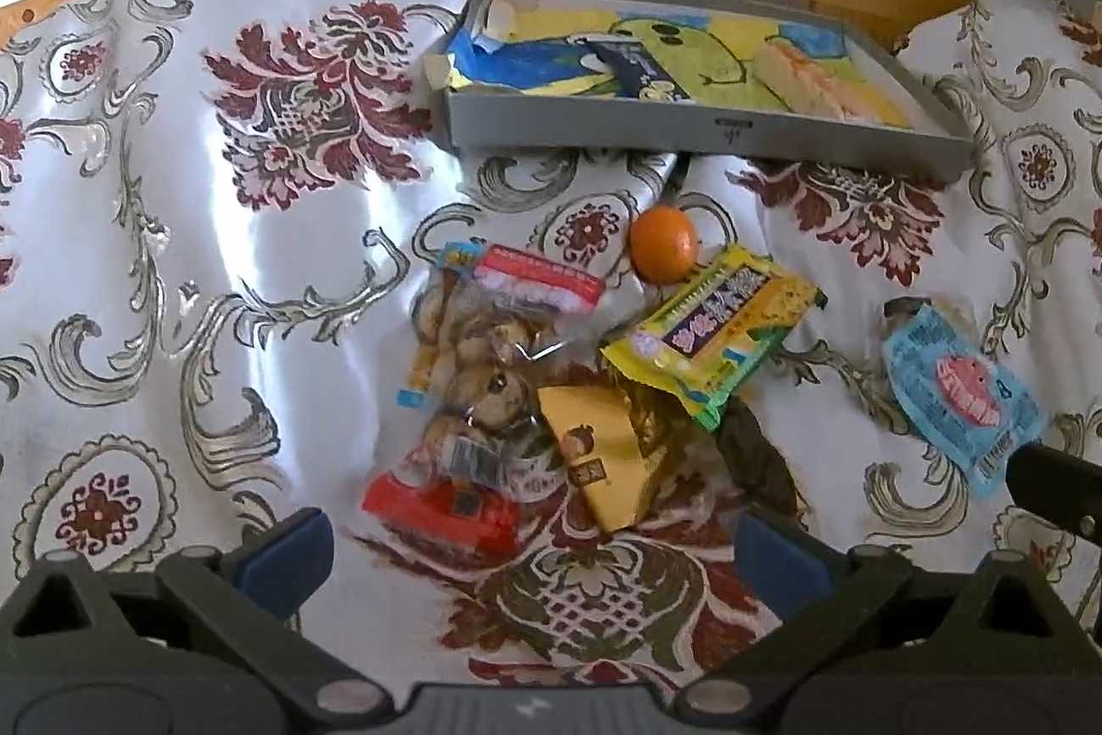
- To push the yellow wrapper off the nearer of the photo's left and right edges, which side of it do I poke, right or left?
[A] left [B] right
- A
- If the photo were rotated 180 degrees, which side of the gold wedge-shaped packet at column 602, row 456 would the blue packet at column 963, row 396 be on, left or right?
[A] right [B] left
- B
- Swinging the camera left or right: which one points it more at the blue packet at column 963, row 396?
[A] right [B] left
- A
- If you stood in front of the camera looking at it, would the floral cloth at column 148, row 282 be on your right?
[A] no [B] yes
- B
